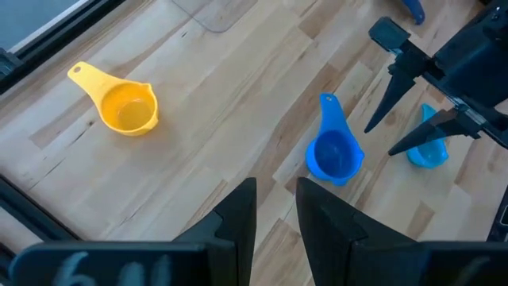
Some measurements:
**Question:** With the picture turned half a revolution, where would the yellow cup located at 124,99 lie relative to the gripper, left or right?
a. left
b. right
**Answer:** b

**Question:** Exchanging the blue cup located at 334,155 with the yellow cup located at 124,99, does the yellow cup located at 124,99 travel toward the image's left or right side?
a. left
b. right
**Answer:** b

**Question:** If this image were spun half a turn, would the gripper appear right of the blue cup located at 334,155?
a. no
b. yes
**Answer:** b

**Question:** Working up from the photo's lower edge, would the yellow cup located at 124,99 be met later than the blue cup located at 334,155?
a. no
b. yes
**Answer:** b

